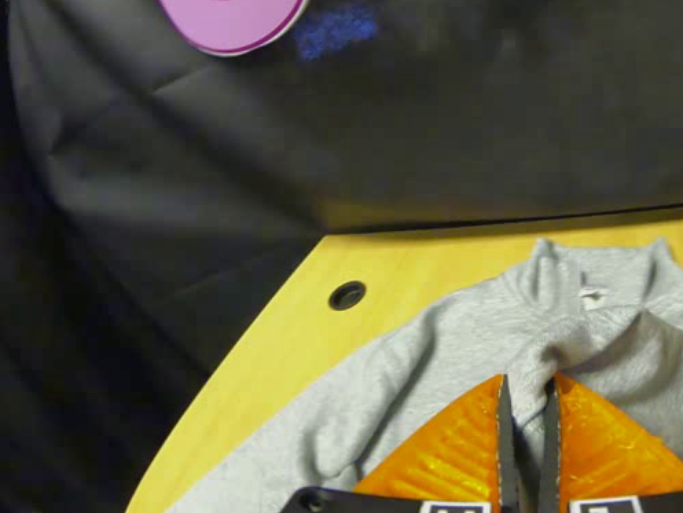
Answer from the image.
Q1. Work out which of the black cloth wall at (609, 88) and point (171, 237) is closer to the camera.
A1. The black cloth wall at (609, 88).

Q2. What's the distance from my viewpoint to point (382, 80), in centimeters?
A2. 43.8 centimeters.

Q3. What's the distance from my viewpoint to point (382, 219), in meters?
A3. 0.610 meters.

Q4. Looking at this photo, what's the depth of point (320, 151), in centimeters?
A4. 53.8 centimeters.

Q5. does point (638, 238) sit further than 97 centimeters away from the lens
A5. Nope.

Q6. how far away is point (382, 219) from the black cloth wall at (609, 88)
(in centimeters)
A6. 35.8 centimeters.

